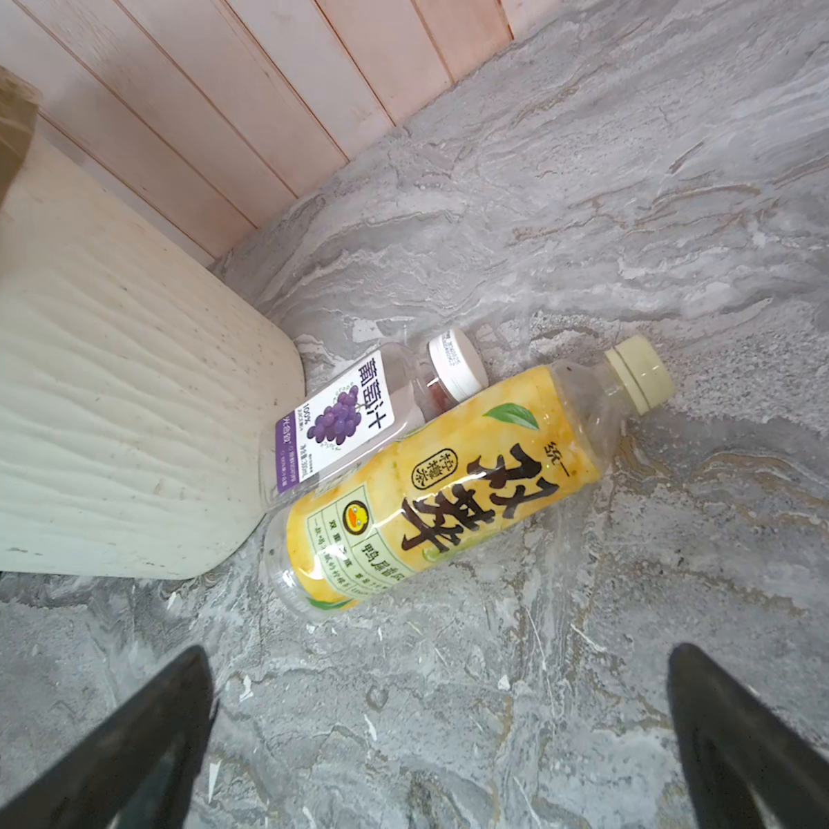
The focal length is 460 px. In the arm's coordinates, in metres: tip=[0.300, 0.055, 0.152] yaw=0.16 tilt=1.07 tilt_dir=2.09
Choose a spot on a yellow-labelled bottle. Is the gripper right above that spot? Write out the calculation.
Yellow-labelled bottle: at (522, 444)
Spot straight below the gripper: (606, 671)
Error right in the picture ≈ -0.006 m
Error up in the picture ≈ 0.078 m
Picture right, in the arm's axes = (cos(yaw), sin(yaw)) = (cos(0.16), sin(0.16)) = (0.987, 0.159)
Picture up, in the arm's axes = (-sin(yaw), cos(yaw)) = (-0.159, 0.987)
Move = error right × picture right + error up × picture up = -0.006 × (0.987, 0.159) + 0.078 × (-0.159, 0.987) = (-0.018, 0.076) m
Goal = tip + move = (0.300, 0.055) + (-0.018, 0.076) = (0.282, 0.131) m
Length of the move = √((-0.018)² + 0.076²) = 0.078 m
Lined up (within 0.02 m)? 0.078 ≥ 0.02, so no
